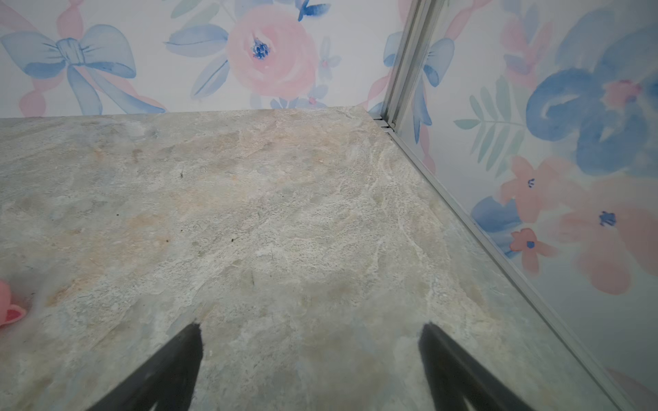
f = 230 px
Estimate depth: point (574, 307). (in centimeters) 24
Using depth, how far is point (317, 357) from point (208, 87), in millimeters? 396
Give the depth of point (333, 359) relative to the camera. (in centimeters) 17
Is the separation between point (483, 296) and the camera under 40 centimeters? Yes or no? Yes
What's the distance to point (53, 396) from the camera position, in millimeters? 140
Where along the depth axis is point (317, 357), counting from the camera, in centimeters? 17
